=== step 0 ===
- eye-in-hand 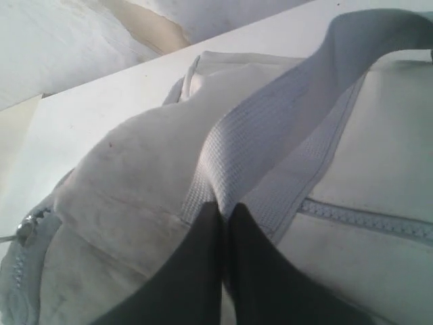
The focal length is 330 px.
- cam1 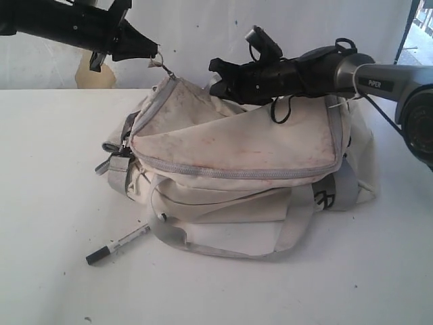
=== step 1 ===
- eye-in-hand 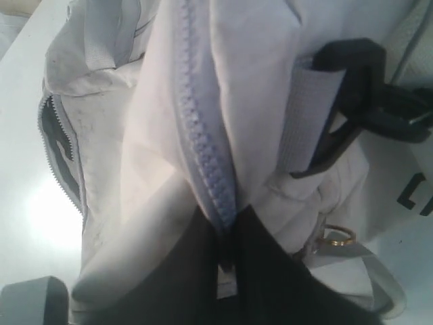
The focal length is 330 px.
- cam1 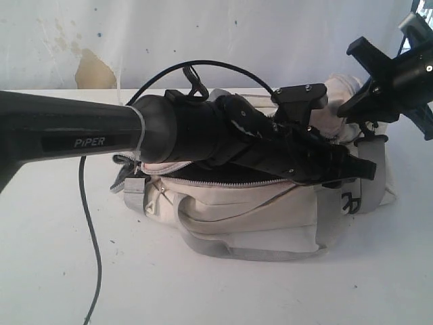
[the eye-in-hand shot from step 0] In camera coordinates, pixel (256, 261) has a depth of 80 millimeters.
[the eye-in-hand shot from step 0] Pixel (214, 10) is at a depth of 441 millimeters.
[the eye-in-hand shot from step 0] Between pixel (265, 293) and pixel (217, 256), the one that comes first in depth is pixel (265, 293).
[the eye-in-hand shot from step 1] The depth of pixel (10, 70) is 715 millimeters.
